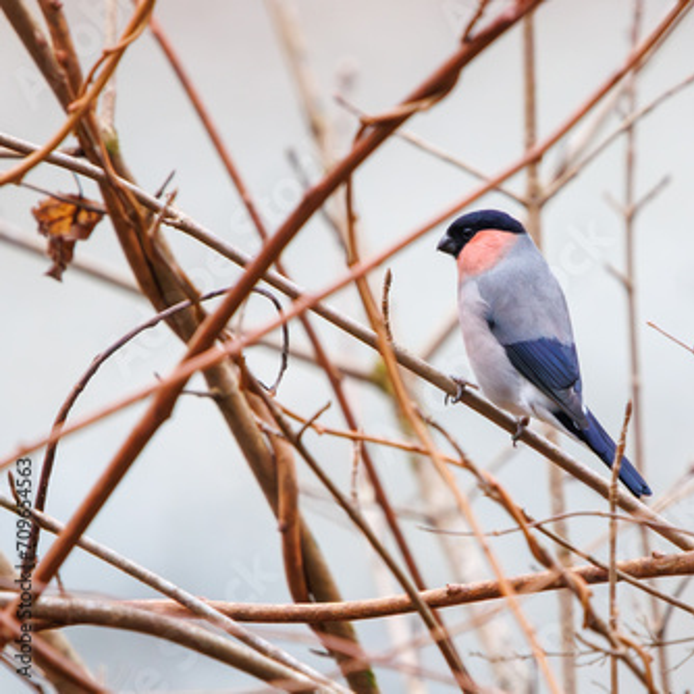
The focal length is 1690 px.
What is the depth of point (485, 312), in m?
0.725
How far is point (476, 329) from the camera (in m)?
0.720
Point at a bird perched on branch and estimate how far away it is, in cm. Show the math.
Pixel: (522, 333)
Edge pixels: (464, 215), (636, 495)
Apparent size = sqrt((636 - 464)^2 + (495 - 215)^2) = 329 px
Physical size: about 14.0 cm
Distance = focal length * physical size / apparent size = 1690 * 14.0 / 329 = 71.9 cm
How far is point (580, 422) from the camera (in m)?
0.669
